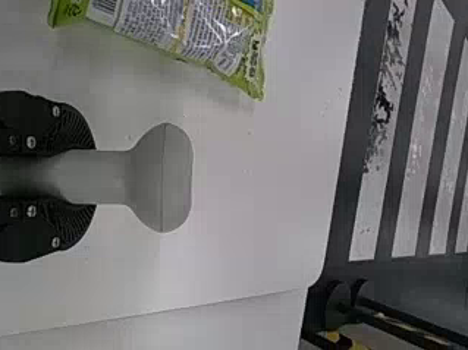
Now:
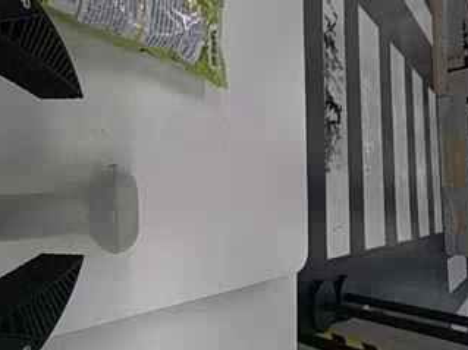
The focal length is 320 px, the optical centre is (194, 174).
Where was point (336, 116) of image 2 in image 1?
[385, 115]
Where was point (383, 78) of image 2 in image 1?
[448, 78]
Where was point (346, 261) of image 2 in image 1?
[369, 266]
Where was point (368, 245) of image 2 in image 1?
[396, 253]
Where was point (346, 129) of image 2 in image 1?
[394, 130]
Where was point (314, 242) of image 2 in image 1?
[337, 243]
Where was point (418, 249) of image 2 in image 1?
[451, 265]
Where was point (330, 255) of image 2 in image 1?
[352, 258]
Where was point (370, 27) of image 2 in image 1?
[444, 20]
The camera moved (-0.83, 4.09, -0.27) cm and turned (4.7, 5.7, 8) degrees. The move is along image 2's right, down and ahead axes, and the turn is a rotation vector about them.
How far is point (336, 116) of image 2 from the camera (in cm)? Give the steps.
Same point in image 1: (385, 115)
Lens distortion: small
With the camera's turn undone = (385, 115) rotated by (-4.7, -5.7, -8) degrees = (334, 122)
Parallax in y = 122 - 116 = 6 px, too small to triangulate
Depth by eye: about 246.9 cm
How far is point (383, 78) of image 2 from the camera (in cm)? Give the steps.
Same point in image 1: (448, 78)
Lens distortion: small
With the camera's turn undone = (448, 78) rotated by (-4.7, -5.7, -8) degrees = (382, 82)
Parallax in y = 82 - 78 = 4 px, too small to triangulate
Depth by eye: about 333.3 cm
